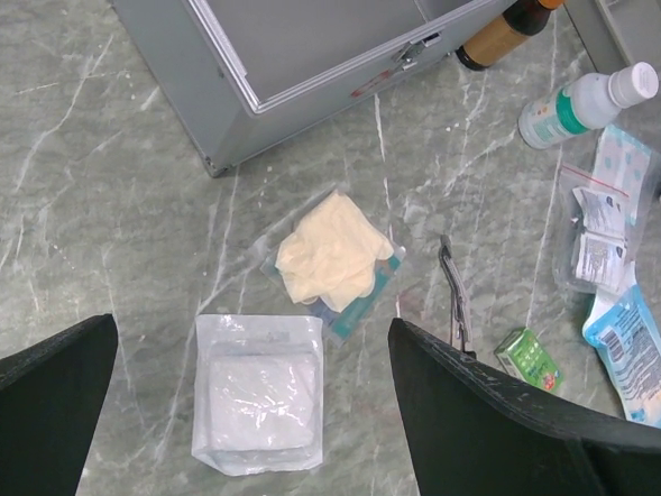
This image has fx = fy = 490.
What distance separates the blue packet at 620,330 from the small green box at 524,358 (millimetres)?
Around 118 mm.
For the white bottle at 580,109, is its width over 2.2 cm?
yes
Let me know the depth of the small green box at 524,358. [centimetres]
That's 40.2 cm.
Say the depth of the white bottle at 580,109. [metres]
About 0.394 m from the camera.
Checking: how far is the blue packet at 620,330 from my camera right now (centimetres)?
Roughly 44.1 cm from the viewpoint.
